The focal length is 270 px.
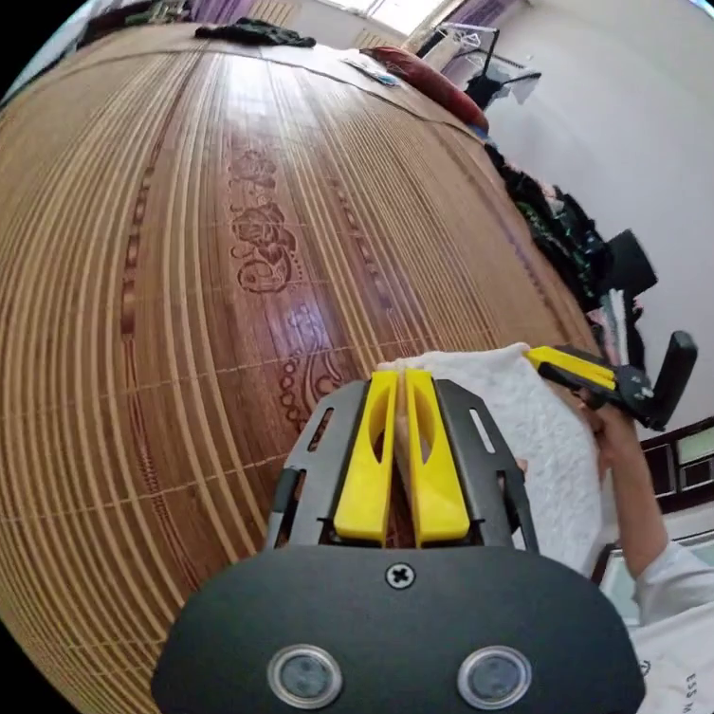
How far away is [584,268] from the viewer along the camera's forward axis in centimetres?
76.1

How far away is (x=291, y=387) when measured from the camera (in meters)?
0.217

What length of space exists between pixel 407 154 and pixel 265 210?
467 millimetres

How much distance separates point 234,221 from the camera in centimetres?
24.9

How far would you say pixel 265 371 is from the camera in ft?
0.695

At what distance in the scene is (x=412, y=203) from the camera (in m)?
0.442

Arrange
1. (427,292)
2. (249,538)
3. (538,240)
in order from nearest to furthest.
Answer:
1. (249,538)
2. (427,292)
3. (538,240)

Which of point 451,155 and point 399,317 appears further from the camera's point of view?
point 451,155

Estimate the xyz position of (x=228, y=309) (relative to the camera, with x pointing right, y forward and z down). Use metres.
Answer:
(-0.109, 0.216, -0.040)

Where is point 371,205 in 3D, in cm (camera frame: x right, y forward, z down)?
(1.5, 36.8, -22.7)

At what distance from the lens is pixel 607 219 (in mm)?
2256

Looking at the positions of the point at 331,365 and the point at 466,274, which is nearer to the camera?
the point at 331,365

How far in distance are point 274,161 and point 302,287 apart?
219 millimetres

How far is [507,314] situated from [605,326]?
2.217 feet

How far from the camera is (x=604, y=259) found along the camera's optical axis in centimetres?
75.7

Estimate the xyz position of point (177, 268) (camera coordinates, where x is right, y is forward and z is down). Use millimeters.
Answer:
(-159, 204, -77)

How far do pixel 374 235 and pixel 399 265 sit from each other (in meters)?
0.055

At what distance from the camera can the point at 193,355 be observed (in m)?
0.190

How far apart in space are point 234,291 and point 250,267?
1.21 inches

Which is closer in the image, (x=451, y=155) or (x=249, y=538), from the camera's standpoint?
(x=249, y=538)

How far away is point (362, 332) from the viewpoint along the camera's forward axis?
0.272 metres

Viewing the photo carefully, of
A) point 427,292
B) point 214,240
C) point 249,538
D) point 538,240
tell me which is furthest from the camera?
point 538,240

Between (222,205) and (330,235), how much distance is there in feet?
0.424
